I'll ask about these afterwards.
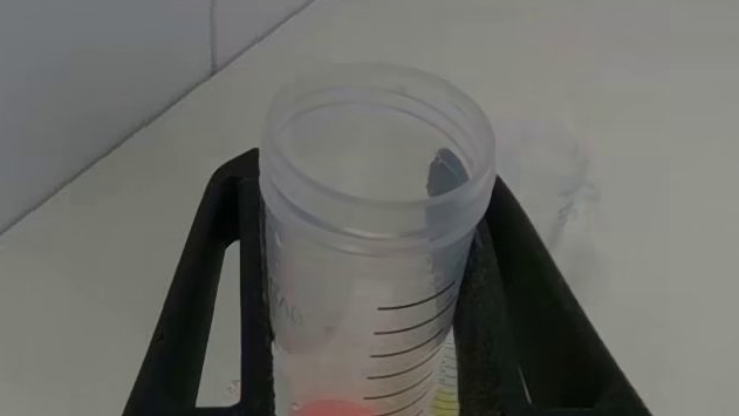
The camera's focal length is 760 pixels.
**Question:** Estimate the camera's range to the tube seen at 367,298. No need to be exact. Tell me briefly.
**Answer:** It's about 4 inches away.

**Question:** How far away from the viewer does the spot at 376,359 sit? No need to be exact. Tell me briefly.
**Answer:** About 5 inches.

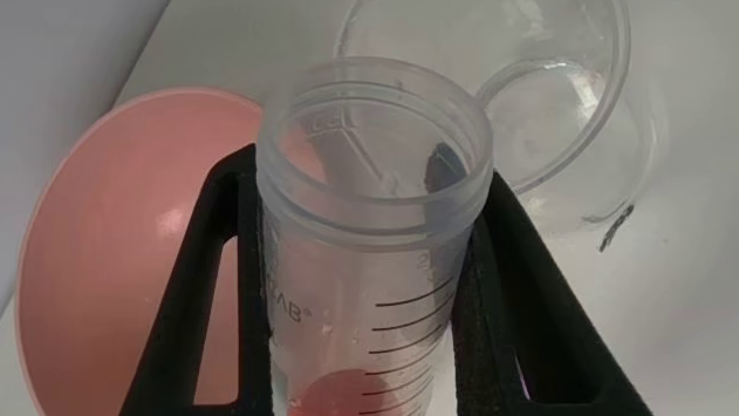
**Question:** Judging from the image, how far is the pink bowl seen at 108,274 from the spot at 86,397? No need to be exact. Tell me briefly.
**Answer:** Estimated: 2 inches.

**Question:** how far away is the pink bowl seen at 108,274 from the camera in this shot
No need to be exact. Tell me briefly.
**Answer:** 13 inches from the camera.

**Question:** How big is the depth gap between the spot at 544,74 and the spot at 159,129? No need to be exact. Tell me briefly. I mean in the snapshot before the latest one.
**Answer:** 4 inches more distance.

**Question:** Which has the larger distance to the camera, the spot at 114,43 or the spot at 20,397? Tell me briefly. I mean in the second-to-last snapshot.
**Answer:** The spot at 114,43 is further away.

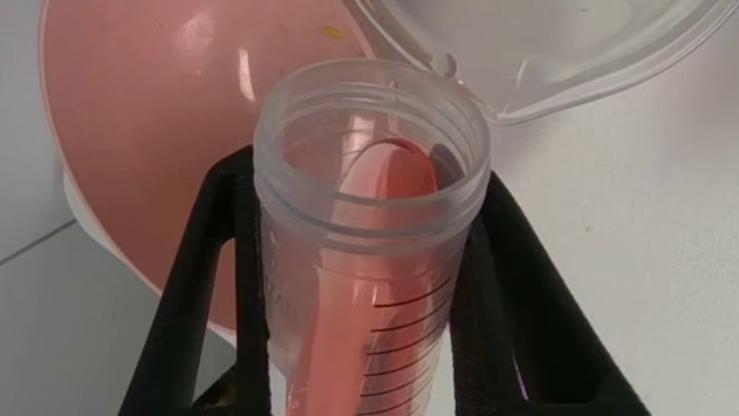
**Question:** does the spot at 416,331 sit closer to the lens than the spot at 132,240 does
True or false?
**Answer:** True.

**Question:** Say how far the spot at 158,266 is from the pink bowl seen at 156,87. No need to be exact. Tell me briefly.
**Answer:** I get 3 inches.

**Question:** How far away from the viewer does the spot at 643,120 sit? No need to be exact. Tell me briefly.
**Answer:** Approximately 10 inches.

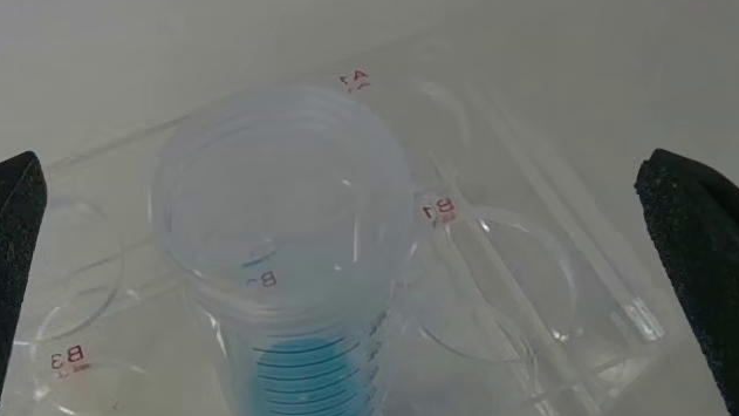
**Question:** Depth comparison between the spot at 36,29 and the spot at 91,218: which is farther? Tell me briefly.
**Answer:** Farther: the spot at 36,29

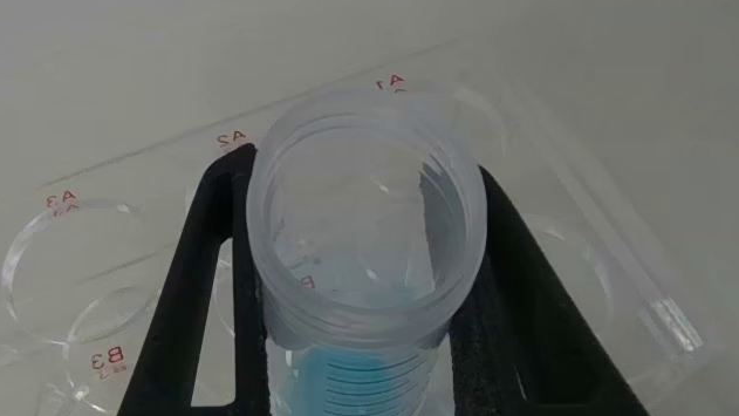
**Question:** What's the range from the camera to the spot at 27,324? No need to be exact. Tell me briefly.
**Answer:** I'd estimate 8 inches.

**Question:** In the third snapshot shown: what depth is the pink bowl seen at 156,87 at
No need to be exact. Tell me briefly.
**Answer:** The pink bowl seen at 156,87 sits about 11 inches away.

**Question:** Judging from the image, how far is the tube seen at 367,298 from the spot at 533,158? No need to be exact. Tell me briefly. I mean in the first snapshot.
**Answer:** Best guess: 16 inches.

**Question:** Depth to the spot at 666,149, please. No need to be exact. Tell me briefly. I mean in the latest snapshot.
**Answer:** I'd say 10 inches.

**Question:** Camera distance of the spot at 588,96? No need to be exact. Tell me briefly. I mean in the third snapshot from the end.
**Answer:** 10 inches or so.

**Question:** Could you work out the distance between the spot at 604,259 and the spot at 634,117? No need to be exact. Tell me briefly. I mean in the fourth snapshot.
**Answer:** About 2 inches, straight-line.

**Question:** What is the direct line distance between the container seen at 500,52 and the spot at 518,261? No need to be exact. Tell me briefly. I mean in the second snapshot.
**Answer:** approx 9 inches

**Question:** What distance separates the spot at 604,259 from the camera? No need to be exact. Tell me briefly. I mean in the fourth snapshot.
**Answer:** Maybe 9 inches.

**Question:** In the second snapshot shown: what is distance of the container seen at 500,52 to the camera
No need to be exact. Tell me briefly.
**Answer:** The depth is 12 inches.

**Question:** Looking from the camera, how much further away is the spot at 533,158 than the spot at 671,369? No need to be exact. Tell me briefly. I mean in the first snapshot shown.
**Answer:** 4 inches.

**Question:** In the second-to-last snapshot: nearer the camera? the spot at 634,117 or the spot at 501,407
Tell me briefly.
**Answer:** The spot at 501,407, by the look of it.

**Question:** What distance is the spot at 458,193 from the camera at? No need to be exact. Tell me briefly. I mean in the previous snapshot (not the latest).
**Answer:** I'd estimate 9 inches.

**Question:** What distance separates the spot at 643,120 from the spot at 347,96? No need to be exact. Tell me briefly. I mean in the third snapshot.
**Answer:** It's about 6 inches.

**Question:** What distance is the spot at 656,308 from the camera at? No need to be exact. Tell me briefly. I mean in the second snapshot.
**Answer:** Looks like 11 inches.

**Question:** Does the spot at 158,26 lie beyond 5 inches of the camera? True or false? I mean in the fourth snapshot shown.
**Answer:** True.

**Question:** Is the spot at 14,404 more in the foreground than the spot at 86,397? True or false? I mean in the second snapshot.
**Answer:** False.

